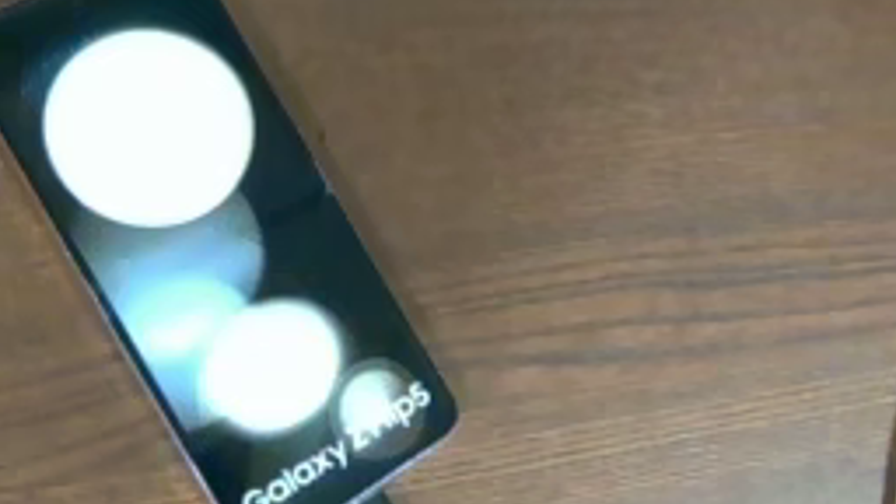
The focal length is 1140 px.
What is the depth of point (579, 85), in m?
0.372
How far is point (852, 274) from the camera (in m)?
0.392
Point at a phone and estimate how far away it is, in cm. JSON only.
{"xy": [155, 141], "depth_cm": 31.4}
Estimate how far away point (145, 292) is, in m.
0.306
